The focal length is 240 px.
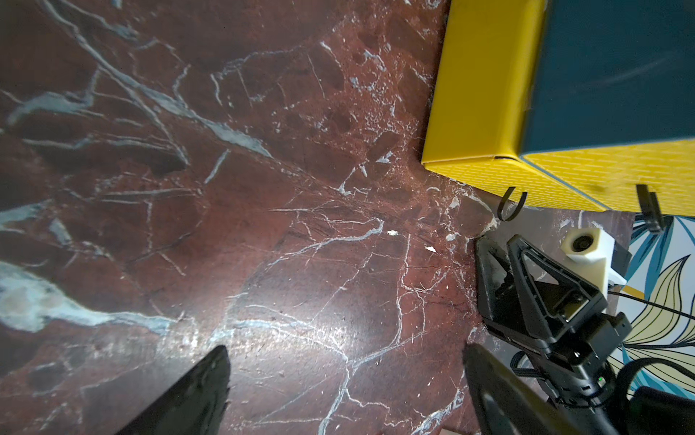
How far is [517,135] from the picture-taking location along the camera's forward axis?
0.14 m

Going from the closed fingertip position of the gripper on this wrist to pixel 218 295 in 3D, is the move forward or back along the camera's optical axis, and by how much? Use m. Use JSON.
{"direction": "forward", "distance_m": 0.047}

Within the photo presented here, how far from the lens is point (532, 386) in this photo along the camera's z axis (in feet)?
1.19

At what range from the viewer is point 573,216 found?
1.243 ft

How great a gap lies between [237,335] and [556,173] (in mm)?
222

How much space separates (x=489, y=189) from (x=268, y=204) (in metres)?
0.21

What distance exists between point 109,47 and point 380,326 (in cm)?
23.1

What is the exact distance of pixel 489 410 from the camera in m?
0.08

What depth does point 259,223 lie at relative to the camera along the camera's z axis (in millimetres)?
150

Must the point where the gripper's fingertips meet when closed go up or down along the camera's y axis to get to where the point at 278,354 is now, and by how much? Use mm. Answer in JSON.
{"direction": "down", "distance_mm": 37}

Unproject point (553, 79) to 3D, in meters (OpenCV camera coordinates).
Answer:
(0.108, -0.067, 0.126)

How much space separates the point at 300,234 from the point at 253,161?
0.05 meters

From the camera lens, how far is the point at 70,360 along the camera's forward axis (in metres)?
0.11

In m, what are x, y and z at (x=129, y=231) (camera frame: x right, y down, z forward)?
(-0.108, 0.007, 0.120)

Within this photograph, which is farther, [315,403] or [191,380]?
[315,403]

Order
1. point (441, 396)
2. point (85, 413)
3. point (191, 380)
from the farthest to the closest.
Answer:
1. point (441, 396)
2. point (85, 413)
3. point (191, 380)

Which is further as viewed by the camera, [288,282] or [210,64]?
[288,282]

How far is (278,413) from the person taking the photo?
0.17m

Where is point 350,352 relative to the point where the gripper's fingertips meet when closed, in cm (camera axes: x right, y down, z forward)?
(0.3, 5.1, 9.8)

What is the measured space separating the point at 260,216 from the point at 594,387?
31.0 centimetres

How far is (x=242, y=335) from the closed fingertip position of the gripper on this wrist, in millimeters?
88

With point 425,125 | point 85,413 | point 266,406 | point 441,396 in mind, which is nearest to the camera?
point 85,413

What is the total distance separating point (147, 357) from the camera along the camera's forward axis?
129 mm

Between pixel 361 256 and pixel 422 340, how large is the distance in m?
0.11

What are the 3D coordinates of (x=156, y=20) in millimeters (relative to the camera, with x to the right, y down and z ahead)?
(-92, -88, 117)

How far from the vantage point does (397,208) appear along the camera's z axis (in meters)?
0.20

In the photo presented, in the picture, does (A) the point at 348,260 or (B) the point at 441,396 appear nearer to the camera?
(A) the point at 348,260
